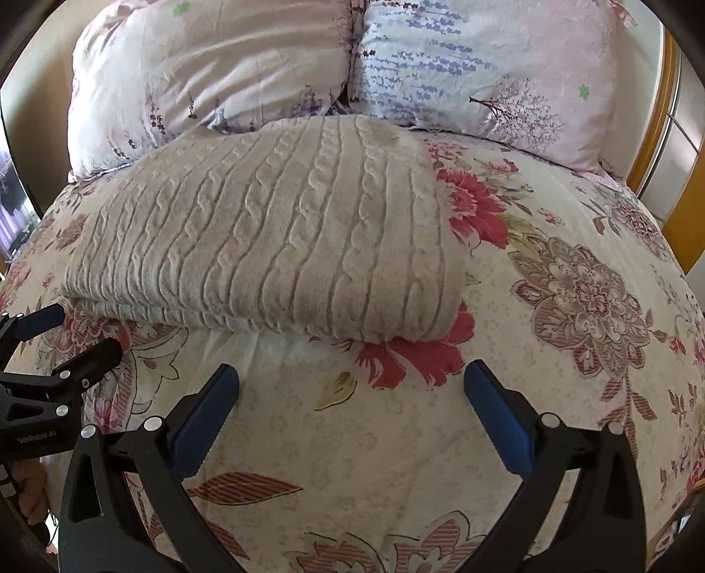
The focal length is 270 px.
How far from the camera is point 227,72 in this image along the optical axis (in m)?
0.217

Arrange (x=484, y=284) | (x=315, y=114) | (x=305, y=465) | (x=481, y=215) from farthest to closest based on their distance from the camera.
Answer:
(x=315, y=114) > (x=481, y=215) > (x=484, y=284) > (x=305, y=465)

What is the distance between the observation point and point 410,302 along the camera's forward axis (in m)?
0.099

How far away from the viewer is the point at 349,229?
12.0 centimetres

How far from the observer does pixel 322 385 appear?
0.371ft

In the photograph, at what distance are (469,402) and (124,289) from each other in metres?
0.177

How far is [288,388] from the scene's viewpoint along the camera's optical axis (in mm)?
112

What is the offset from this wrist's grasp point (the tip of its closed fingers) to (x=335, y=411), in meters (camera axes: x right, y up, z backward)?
(-0.008, -0.016, 0.023)

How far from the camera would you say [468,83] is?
23.4 cm

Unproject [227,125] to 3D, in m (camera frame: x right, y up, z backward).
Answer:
(-0.152, 0.195, -0.263)

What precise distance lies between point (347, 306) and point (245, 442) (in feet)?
0.240

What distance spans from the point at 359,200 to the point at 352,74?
0.264m

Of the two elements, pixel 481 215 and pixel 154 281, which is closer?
pixel 154 281

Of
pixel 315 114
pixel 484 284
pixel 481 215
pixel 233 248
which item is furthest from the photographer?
pixel 315 114

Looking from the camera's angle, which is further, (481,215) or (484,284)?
(481,215)

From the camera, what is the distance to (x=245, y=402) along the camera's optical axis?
0.349 ft

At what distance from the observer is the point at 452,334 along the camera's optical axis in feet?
0.424

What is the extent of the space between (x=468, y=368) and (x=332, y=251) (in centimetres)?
7.8

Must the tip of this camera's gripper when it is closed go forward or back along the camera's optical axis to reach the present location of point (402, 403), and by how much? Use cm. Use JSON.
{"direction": "back", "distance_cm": 2.1}

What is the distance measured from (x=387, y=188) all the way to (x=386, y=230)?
32 millimetres

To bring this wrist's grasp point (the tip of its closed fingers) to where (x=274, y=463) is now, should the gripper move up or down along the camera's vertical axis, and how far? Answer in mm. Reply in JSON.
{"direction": "down", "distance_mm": 36}

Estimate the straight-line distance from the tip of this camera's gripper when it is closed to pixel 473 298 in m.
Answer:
0.074

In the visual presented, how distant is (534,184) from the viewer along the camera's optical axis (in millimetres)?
241

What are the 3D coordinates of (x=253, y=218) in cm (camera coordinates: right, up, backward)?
(-4.8, 3.3, -12.3)

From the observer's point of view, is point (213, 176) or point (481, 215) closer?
point (213, 176)

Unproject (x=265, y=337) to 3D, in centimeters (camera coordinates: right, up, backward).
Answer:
(-4.2, -2.5, -12.7)

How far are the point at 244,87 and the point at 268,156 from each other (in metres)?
0.184
